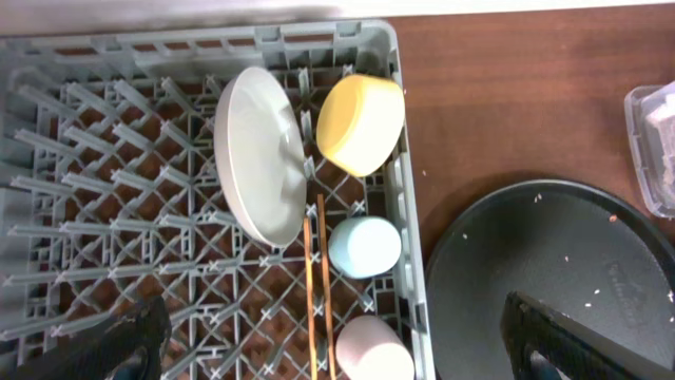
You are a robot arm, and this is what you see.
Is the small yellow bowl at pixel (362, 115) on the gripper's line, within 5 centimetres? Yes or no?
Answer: yes
